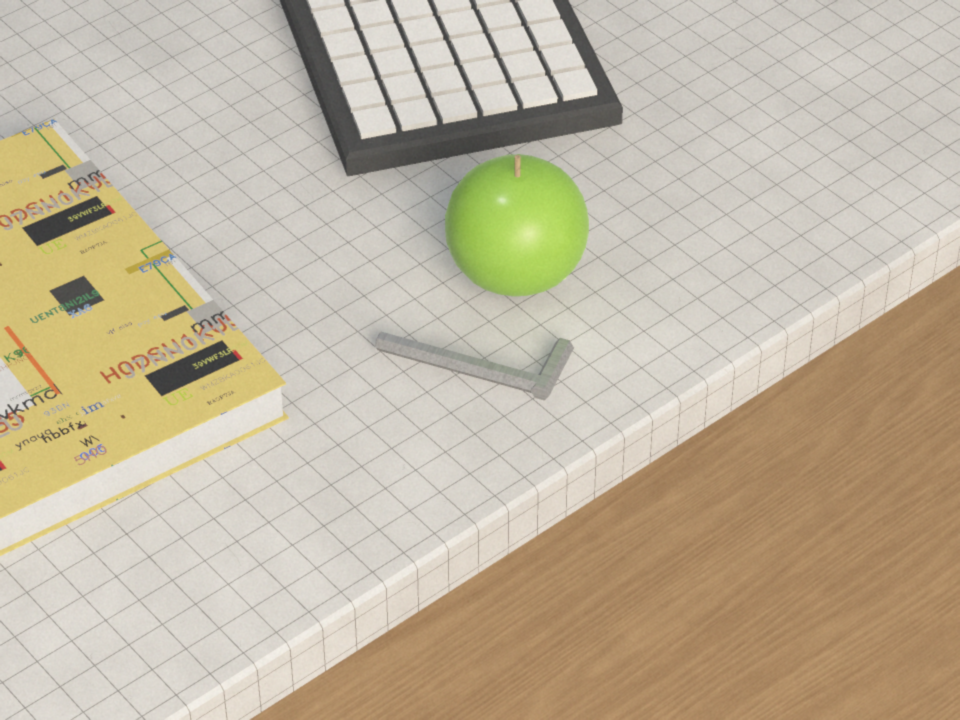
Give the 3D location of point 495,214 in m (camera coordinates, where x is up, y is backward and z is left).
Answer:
(0.060, -1.108, -0.006)

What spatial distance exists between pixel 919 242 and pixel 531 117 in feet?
0.601

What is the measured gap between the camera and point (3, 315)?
3.639ft

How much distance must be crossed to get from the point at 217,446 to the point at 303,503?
0.154ft

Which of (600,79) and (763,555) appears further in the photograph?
(763,555)

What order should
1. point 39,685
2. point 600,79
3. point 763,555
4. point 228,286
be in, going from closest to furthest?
1. point 39,685
2. point 228,286
3. point 600,79
4. point 763,555

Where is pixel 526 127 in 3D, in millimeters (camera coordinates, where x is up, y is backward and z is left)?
(105, -1209, -21)

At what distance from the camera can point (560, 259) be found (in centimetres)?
111.7

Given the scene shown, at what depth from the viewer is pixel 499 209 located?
110.9 centimetres

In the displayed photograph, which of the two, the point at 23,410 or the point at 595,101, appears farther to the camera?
the point at 595,101

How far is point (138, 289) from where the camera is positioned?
112.0cm

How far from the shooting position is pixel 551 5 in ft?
4.142

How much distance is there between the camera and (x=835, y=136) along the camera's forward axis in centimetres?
122.1

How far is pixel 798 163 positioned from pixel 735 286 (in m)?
0.087

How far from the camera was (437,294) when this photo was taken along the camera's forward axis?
3.767ft

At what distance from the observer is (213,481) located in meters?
1.072

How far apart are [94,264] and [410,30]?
210mm
